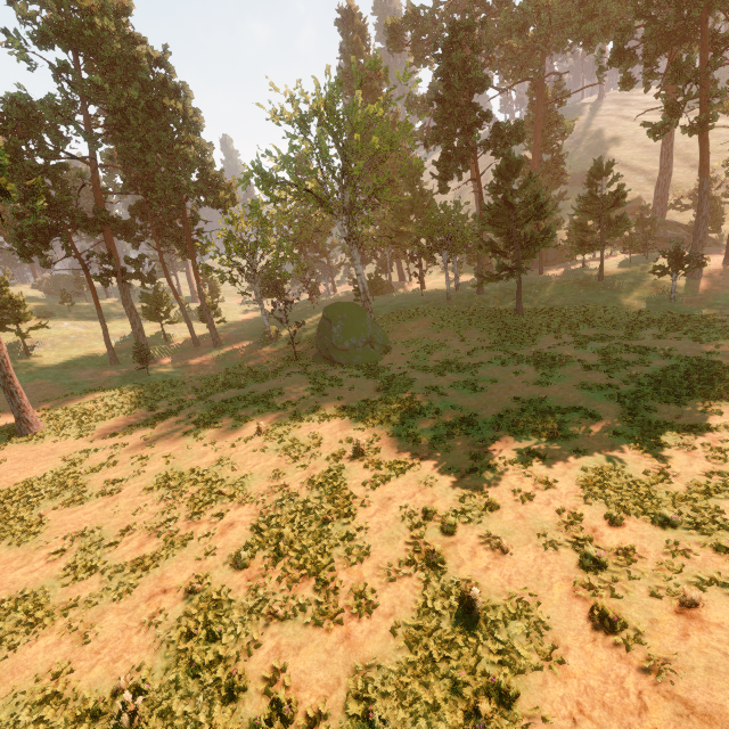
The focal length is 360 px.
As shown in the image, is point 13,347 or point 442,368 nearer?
point 442,368

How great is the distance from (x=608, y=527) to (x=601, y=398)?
1038cm

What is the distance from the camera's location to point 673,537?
10.4 metres

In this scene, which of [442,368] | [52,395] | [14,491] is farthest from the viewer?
[52,395]

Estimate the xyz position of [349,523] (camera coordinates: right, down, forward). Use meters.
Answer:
(-0.55, 5.67, 13.00)

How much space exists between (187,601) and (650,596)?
12341 millimetres

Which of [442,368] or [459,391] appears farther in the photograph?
[442,368]

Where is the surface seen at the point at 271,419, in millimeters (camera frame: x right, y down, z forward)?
(-5699, 3391, 22375)

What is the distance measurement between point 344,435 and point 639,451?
13.0m

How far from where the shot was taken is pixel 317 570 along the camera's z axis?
36.6ft

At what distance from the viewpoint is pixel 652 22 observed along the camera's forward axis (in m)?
28.5

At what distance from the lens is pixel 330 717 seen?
7.66 metres

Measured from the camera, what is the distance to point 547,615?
29.2 ft

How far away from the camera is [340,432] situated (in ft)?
64.4

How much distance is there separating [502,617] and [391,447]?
359 inches

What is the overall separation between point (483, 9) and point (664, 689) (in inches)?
2485

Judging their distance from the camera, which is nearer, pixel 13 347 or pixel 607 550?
pixel 607 550

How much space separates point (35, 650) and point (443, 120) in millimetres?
41787

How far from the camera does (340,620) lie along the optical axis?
9.56m

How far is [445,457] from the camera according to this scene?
53.6 feet

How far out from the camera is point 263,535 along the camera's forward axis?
42.5 feet

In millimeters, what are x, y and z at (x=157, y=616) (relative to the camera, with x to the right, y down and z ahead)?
(-5916, 7219, 10430)

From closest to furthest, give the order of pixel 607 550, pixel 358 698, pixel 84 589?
pixel 358 698 → pixel 607 550 → pixel 84 589
